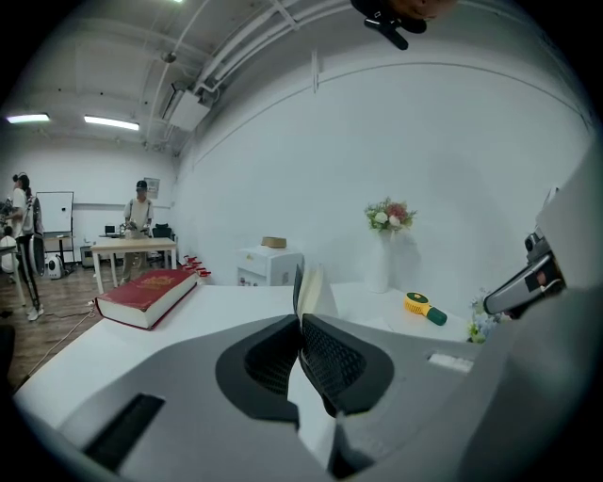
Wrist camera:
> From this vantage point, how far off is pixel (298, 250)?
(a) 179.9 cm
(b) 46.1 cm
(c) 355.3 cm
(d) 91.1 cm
(d)
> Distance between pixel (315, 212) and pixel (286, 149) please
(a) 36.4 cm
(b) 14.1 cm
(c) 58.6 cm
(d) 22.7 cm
(c)
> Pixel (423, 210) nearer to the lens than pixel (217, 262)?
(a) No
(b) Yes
(b)
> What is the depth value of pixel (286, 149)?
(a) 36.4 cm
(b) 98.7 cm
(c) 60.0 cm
(b)
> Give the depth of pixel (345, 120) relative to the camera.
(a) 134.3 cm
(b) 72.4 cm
(b)
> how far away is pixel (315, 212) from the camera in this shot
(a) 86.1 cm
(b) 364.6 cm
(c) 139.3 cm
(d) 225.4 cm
(a)
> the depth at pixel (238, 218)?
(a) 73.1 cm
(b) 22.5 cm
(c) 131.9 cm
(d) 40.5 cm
(c)
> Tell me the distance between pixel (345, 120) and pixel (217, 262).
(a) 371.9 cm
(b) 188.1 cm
(b)
